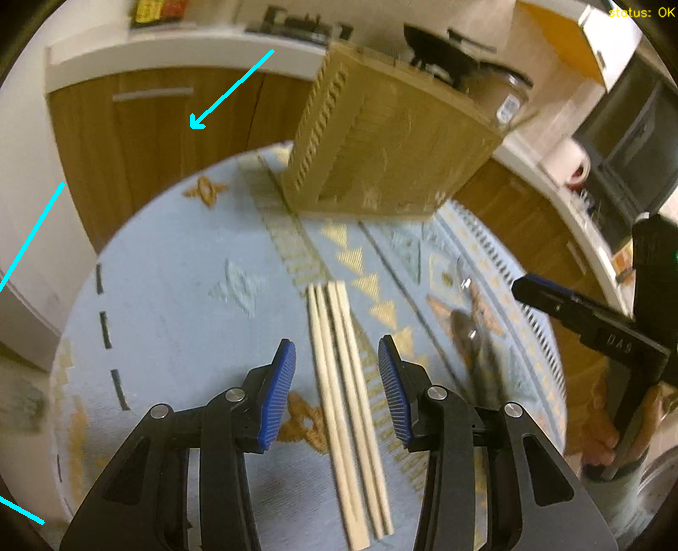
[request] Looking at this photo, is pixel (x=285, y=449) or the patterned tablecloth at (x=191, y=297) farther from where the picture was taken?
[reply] the patterned tablecloth at (x=191, y=297)
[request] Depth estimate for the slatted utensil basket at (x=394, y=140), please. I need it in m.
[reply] 0.173 m
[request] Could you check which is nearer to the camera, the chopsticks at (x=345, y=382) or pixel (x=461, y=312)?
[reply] the chopsticks at (x=345, y=382)
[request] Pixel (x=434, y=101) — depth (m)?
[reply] 0.141 m
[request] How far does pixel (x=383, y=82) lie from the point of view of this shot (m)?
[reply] 0.125 m
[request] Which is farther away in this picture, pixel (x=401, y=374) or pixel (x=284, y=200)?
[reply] pixel (x=284, y=200)
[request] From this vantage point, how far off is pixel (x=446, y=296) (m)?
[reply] 0.249 m
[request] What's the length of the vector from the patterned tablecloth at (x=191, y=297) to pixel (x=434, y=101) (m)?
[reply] 0.215 m
